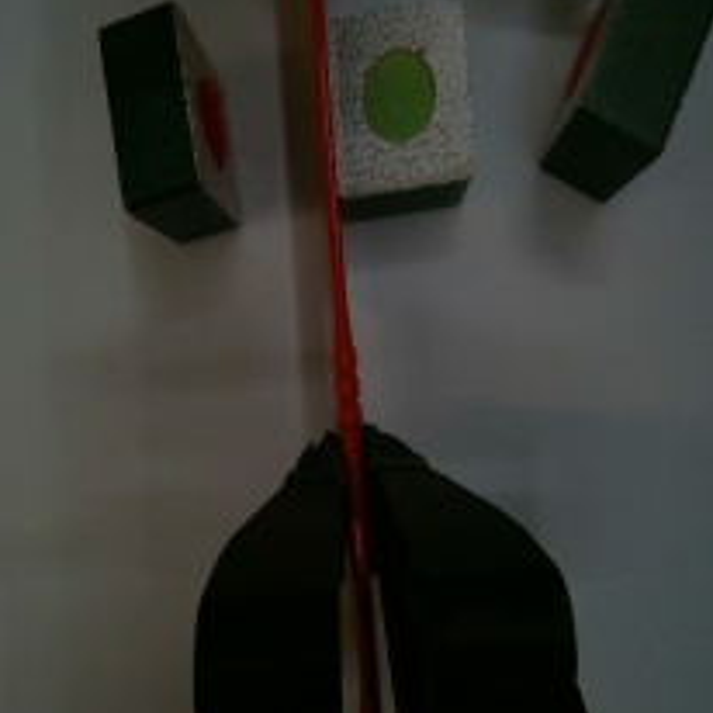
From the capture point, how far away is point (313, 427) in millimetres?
168

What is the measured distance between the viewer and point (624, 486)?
0.162 metres

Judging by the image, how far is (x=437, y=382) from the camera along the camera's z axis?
6.58 inches

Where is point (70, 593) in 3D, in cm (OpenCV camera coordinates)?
(-9.5, 5.9, 17.3)

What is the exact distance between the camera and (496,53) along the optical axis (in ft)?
0.555

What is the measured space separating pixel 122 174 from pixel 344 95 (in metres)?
0.058

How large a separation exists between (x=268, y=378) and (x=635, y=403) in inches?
4.36

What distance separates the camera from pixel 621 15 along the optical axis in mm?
129

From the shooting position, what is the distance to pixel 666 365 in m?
0.163

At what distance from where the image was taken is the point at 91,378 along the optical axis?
0.573ft

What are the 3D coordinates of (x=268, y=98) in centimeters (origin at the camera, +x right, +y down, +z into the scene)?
(-2.8, -6.2, 17.3)

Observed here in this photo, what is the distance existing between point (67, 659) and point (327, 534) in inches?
5.36

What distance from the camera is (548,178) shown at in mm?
167

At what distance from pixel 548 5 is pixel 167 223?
0.408 feet

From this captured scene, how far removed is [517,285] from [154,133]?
0.107 metres

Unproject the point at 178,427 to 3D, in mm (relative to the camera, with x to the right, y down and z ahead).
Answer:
(-58, 17, 172)

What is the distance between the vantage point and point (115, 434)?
17.3 cm

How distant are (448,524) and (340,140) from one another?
0.085m
